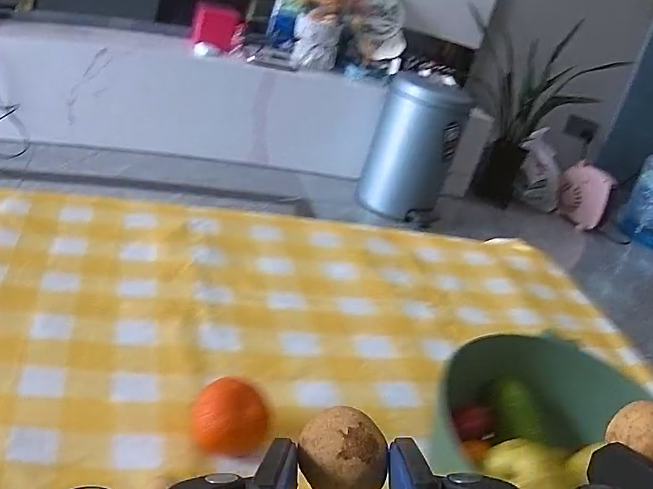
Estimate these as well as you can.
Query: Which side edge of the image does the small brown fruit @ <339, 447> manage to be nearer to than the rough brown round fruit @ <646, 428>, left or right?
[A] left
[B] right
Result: A
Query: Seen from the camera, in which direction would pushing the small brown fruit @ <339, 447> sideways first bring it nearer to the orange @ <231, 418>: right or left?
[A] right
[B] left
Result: B
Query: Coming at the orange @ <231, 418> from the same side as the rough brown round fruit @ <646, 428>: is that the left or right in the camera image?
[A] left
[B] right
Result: B
